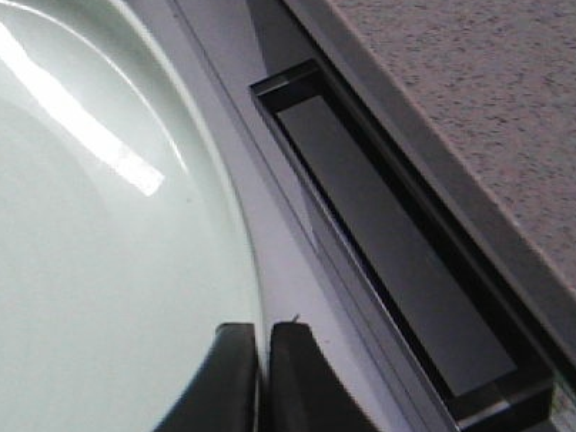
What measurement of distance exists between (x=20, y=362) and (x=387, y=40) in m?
0.300

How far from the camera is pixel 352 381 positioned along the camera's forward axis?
1173 millimetres

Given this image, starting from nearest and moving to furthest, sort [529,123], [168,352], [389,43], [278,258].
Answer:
1. [168,352]
2. [529,123]
3. [389,43]
4. [278,258]

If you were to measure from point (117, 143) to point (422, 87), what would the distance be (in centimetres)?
24.2

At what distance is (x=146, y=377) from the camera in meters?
0.156

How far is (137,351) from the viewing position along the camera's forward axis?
0.517 ft

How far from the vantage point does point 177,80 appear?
0.152 m

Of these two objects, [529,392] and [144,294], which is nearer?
[144,294]

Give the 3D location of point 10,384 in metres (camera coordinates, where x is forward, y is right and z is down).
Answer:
(0.164, -0.064, 0.039)

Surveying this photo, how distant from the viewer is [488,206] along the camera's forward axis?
33.0cm

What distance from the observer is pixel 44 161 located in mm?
167

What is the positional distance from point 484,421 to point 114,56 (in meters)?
0.302

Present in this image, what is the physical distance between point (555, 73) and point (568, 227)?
9.6 centimetres

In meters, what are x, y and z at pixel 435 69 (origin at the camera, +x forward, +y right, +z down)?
(0.379, 0.079, -0.079)

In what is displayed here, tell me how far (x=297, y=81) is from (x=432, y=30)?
0.280 metres

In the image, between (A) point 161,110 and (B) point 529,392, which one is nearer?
(A) point 161,110

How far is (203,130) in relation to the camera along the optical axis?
152mm

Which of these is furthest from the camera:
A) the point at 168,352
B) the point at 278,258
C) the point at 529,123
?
the point at 278,258

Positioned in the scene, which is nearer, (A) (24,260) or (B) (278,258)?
(A) (24,260)

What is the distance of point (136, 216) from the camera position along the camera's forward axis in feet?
0.529

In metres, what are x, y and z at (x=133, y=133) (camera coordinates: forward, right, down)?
(0.164, -0.036, -0.020)

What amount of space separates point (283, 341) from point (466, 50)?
31.1 centimetres

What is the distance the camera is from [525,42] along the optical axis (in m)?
0.378
